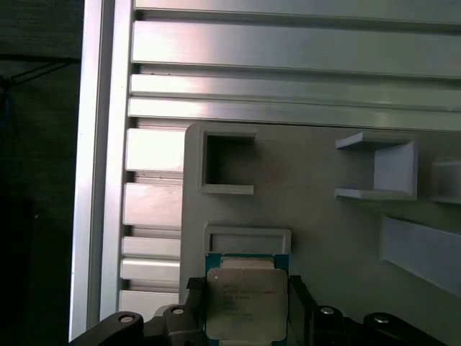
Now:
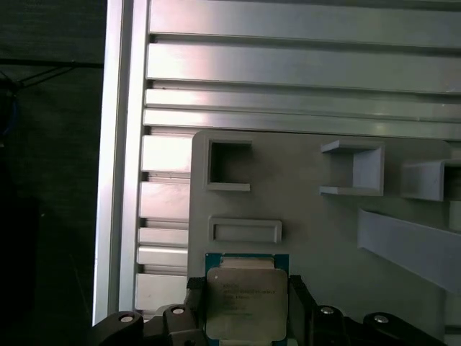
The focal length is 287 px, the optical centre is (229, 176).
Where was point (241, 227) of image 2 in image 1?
[243, 237]
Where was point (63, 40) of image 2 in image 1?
[57, 35]
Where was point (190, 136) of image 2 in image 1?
[182, 129]
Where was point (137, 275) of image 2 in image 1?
[121, 292]
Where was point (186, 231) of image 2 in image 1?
[178, 241]
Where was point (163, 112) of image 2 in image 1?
[151, 101]
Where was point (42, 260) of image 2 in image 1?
[36, 263]
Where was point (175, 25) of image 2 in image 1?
[165, 0]
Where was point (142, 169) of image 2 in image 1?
[127, 167]
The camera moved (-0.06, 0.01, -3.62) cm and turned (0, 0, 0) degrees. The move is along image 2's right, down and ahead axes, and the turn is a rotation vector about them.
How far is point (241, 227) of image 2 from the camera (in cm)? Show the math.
In image 1: (243, 237)
Lens distortion: small
Without the rotation = (243, 237) rotated by (0, 0, 0) degrees = (243, 237)
Shift in y = 237 - 227 = 10 px
Pixels from centre = 237 - 176 = 61 px
Depth = (focal length · move down - pixels from centre · move ahead) / shift = (287 · 0.01 - 61 · (-3.62)) / 10 = (2.87 - (-220.82)) / 10 = 223.69 / 10 = 22.4 cm
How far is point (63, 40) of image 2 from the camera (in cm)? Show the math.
In image 1: (57, 35)
Lens distortion: small
Without the rotation = (57, 35) rotated by (0, 0, 0) degrees = (57, 35)
Shift in x = 57 - 63 = -6 px, too small to triangulate
Depth ≈ 111.9 cm
